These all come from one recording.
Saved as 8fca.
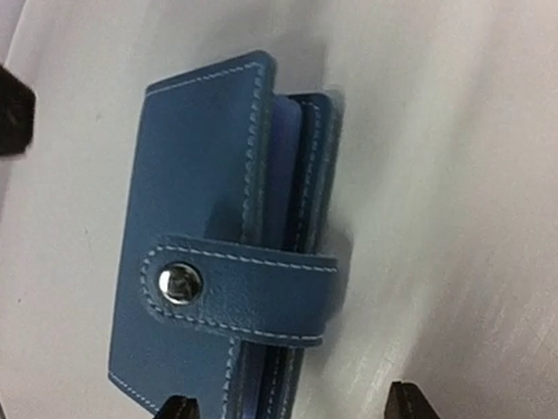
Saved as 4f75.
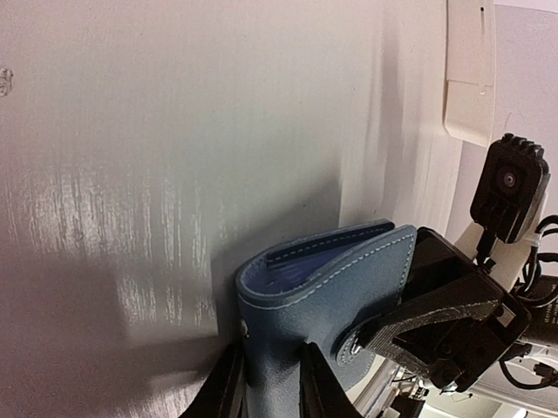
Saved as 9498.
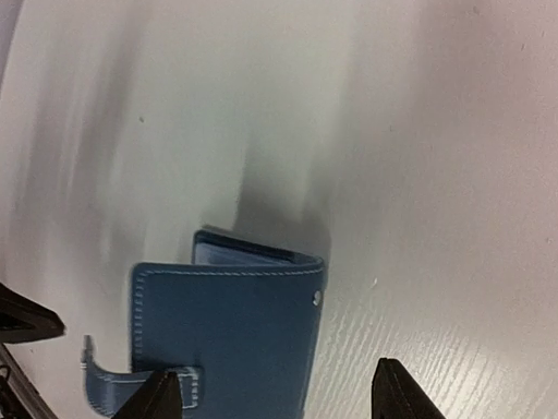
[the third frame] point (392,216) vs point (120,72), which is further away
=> Point (120,72).
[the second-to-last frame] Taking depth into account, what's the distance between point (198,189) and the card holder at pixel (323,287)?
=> Approximately 4.4 centimeters.
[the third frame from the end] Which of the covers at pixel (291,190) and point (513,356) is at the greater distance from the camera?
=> The covers at pixel (291,190).
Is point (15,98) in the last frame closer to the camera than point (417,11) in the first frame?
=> No.
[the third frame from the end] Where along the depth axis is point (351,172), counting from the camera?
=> Approximately 11.7 centimeters.
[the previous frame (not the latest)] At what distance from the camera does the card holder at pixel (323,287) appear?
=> Approximately 8.2 centimeters.
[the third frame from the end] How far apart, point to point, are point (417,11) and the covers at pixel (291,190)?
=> Approximately 5.6 centimeters.
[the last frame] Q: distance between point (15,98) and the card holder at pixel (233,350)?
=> Approximately 39.7 centimeters.
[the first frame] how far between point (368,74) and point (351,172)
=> Approximately 2.5 centimeters.
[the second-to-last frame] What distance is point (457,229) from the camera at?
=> Approximately 65.8 centimeters.
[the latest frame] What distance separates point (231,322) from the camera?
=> Approximately 13.6 centimeters.
